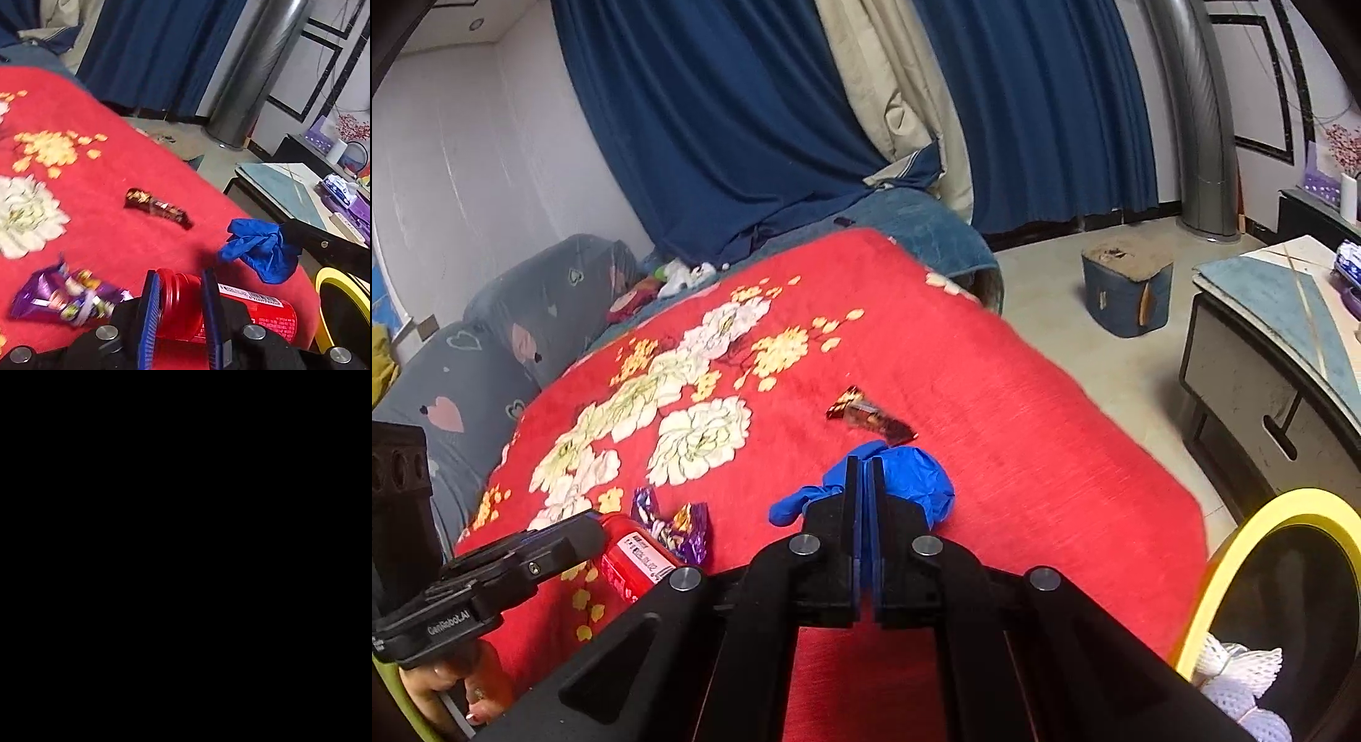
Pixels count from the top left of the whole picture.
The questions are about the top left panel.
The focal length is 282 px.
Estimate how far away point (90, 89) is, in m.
1.723
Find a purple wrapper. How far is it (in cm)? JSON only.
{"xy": [68, 297], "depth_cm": 15.1}
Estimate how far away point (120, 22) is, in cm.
145.3
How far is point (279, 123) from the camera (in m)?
2.381
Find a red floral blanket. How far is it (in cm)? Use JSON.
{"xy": [131, 142], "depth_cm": 39.9}
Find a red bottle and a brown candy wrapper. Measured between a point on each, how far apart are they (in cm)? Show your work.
Red bottle: at (274, 314), depth ≈ 14.2 cm
Brown candy wrapper: at (157, 206), depth ≈ 29.7 cm
Difference in the image plane ≈ 9.8 cm
Depth difference = 29.7 − 14.2 = 15.5 cm
Straight-line distance = √(difference in the image plane² + depth difference²) = √(9.8² + 15.5²) = 18.3 cm
